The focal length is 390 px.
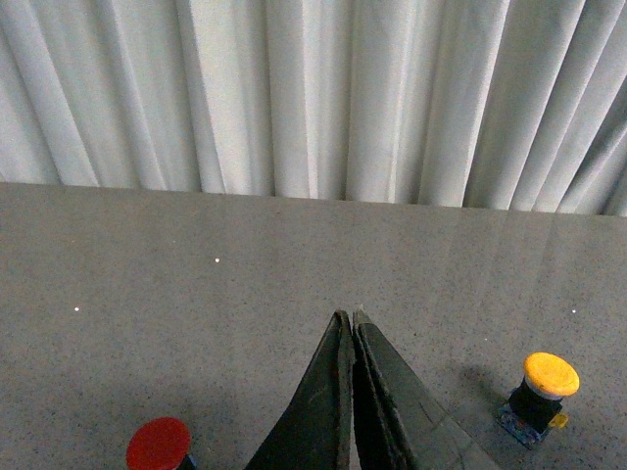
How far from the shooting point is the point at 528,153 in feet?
2.051

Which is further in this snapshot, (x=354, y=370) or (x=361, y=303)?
(x=361, y=303)

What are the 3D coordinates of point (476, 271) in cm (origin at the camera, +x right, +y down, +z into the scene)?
(22.3, 4.2, 53.2)

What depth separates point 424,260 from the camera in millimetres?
552

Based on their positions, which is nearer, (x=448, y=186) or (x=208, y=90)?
(x=208, y=90)

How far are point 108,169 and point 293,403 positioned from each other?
0.780 m

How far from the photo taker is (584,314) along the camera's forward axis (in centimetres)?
45.9

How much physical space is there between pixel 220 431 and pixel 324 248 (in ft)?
1.007

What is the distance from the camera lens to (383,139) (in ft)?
2.092

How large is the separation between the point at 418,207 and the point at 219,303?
1.323ft

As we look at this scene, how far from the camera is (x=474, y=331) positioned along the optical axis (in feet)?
1.419

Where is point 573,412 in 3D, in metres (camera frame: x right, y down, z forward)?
(0.232, 0.153, 0.345)

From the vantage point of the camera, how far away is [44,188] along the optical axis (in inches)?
29.53

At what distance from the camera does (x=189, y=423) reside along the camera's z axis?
0.332 metres

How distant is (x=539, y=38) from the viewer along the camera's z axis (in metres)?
0.529

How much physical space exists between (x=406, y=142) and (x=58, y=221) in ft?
1.952
